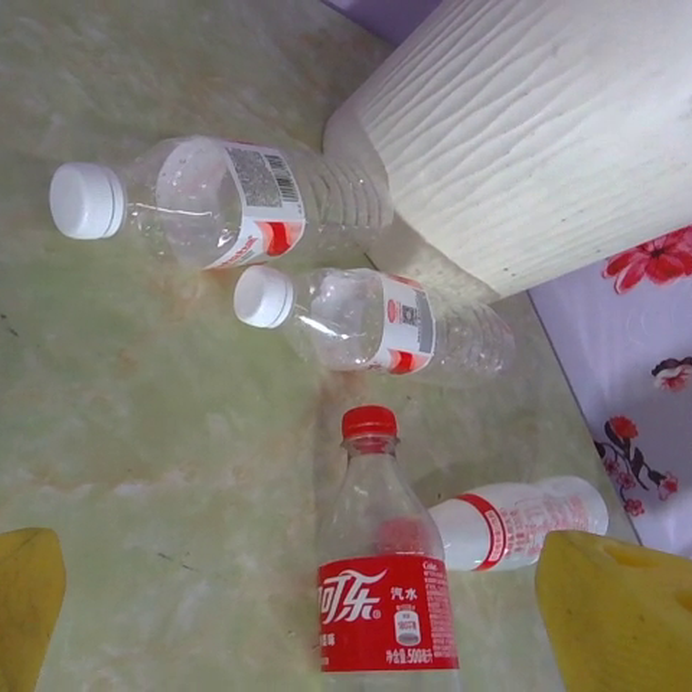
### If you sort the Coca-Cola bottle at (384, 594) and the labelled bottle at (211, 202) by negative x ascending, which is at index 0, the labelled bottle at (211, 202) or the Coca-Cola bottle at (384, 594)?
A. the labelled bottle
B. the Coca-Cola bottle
B.

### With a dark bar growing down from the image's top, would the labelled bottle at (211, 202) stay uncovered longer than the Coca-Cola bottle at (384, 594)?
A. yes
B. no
B.

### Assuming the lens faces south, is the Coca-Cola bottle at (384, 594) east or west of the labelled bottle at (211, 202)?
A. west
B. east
A.

